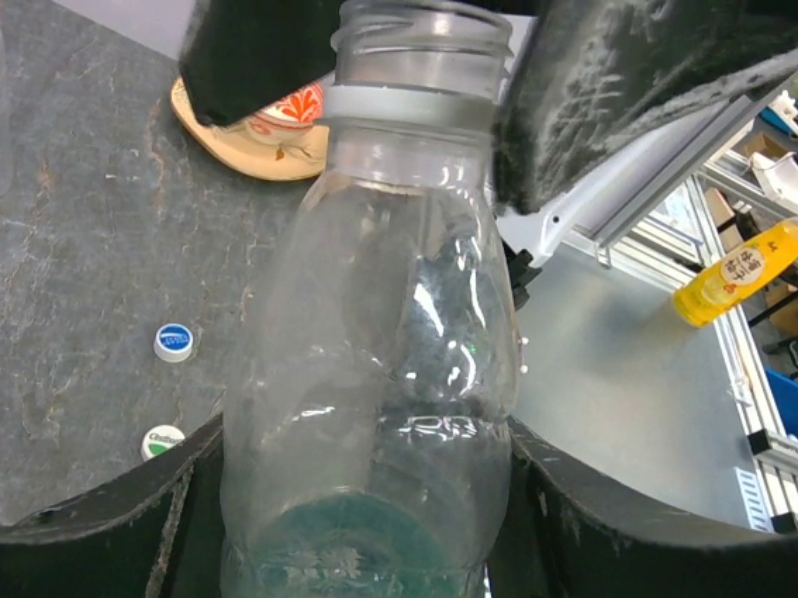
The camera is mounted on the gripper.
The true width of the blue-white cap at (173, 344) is 0.031m.
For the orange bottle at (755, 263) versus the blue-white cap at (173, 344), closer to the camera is the blue-white cap.
